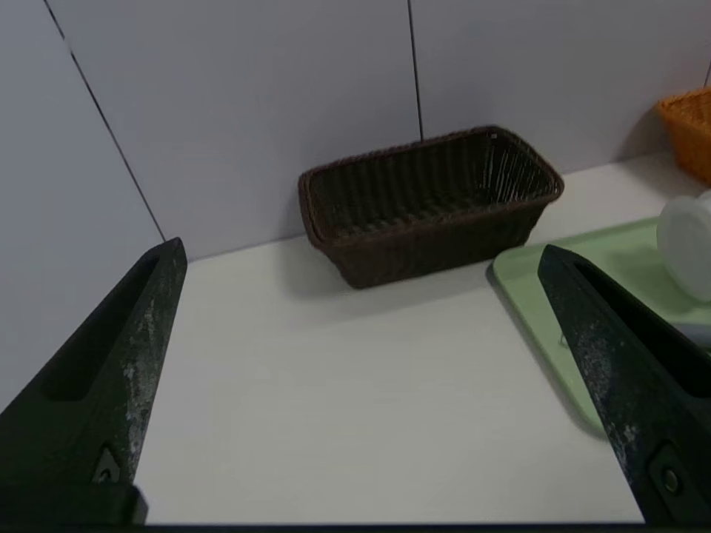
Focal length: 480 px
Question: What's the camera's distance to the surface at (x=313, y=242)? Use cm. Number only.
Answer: 53

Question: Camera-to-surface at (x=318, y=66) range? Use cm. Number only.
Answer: 60

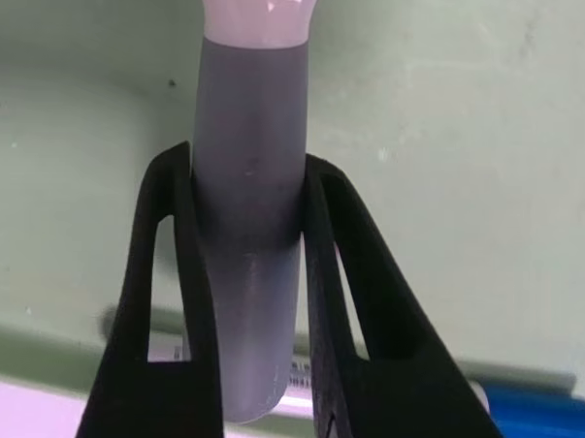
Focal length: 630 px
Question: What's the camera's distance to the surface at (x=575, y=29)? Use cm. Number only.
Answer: 15

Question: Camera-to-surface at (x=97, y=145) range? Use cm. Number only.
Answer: 14

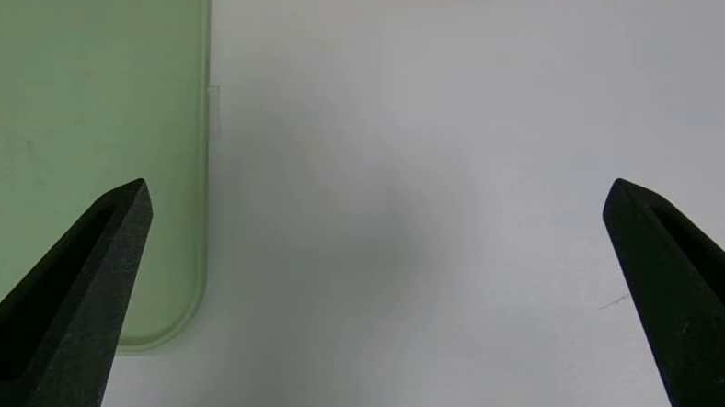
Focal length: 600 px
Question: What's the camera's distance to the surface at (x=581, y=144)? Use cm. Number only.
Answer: 30

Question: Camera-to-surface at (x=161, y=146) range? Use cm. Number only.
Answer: 32

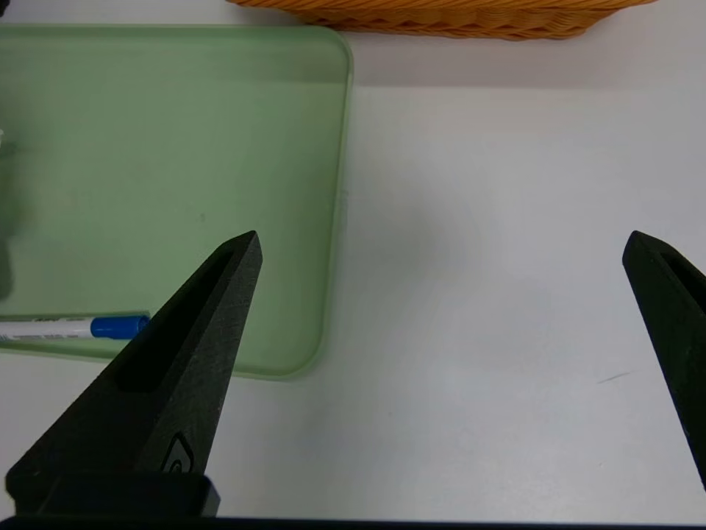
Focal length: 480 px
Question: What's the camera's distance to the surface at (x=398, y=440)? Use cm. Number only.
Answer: 33

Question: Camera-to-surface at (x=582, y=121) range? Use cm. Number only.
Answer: 34

